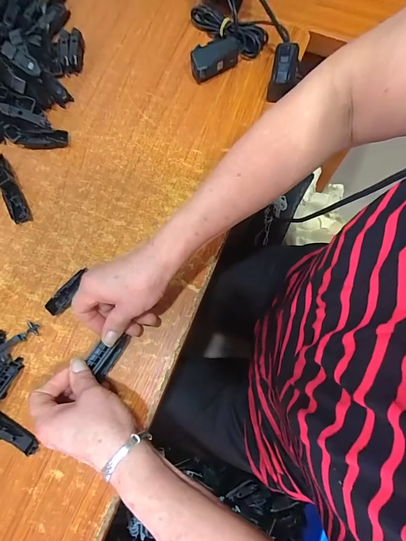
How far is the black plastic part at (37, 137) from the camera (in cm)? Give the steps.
Edge pixels: (7, 138), (69, 138)
Real size: about 8.5 cm
Size in the image = 69 - 7 = 62 px
Focal length: about 300 px
Depth = focal length * real size / size in the image = 300 * 8.5 / 62 = 41.1 cm
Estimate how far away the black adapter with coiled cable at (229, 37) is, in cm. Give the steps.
Edge pixels: (203, 1), (203, 82)
Real size: about 11.9 cm
Size in the image = 82 - 1 = 81 px
Depth = focal length * real size / size in the image = 300 * 11.9 / 81 = 44.1 cm
